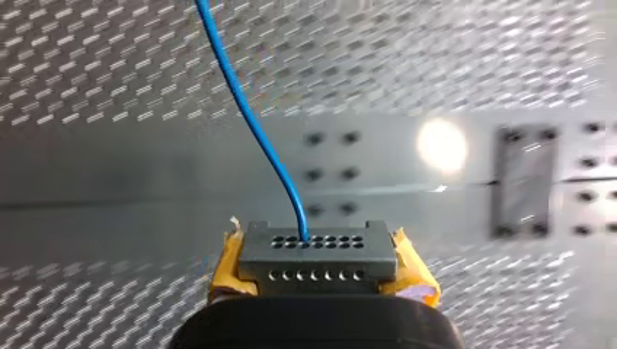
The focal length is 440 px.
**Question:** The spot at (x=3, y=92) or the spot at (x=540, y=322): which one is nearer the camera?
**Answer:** the spot at (x=3, y=92)

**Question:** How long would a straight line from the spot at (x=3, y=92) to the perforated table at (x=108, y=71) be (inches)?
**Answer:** 3.4in

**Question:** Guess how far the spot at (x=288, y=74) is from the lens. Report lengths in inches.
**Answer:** 14.2in

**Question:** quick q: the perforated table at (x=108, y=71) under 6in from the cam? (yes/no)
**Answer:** no

